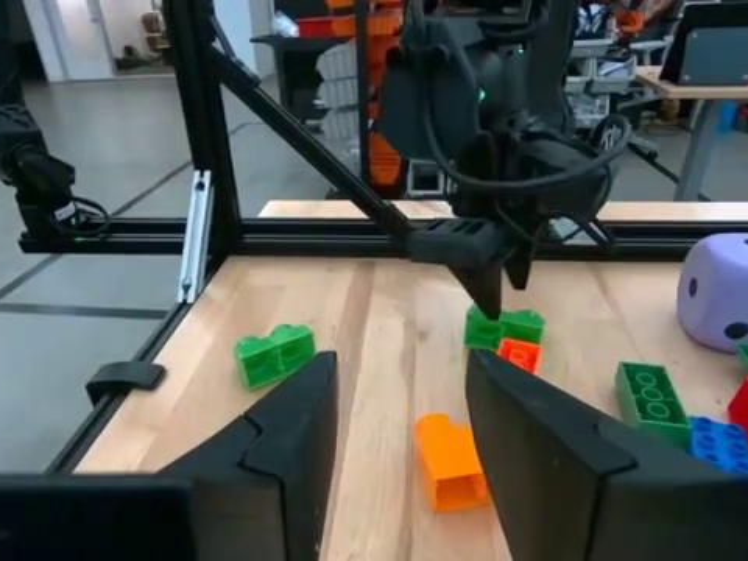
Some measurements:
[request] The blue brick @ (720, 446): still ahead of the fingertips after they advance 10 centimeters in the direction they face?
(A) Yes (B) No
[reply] A
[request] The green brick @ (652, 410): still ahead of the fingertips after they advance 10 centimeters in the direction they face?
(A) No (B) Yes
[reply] B
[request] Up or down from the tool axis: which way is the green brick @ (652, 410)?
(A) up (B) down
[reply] B
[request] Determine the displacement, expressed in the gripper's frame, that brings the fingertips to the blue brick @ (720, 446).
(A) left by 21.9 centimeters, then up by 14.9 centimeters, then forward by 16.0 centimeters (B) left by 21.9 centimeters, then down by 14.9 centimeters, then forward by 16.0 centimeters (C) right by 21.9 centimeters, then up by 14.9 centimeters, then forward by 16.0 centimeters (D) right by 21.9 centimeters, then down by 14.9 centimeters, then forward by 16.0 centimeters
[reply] D
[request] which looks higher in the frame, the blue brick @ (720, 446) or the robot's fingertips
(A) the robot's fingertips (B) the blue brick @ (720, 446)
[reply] A
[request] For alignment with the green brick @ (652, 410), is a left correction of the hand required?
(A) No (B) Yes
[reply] A
